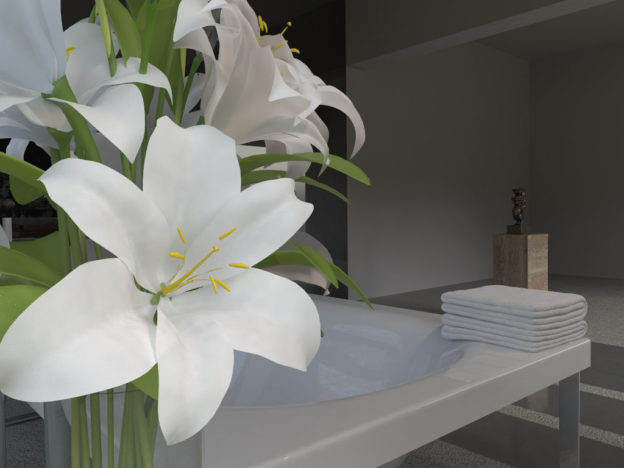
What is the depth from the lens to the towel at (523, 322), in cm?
164.8
